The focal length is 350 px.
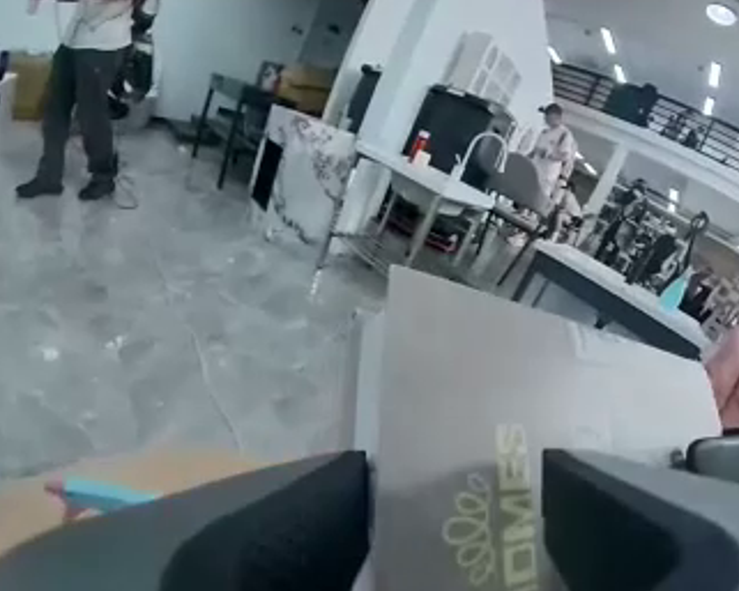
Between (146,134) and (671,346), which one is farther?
(146,134)

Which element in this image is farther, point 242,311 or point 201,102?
point 201,102

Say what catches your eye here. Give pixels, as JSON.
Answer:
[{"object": "book", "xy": [473, 495]}]

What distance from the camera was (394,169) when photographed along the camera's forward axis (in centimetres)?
162.2

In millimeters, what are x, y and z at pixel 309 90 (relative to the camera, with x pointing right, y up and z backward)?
(-588, 1784, -2839)

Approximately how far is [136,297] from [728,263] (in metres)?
9.409

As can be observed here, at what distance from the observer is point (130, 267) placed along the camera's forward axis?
1.508 metres

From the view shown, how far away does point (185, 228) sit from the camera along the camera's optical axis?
200.1 centimetres

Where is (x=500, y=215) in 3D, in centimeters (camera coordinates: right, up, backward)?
(82.2, 52.0, -205.9)

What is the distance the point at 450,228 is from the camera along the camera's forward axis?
2.147m

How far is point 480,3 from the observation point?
8.474 ft

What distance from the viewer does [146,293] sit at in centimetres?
140.8

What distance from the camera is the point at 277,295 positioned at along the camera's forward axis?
1.737 m

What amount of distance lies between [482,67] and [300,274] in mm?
2743

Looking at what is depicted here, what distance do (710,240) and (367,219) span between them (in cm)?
800.2

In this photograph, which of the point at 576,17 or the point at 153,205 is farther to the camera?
the point at 576,17

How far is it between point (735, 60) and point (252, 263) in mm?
8488

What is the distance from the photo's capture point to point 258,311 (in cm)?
157.3
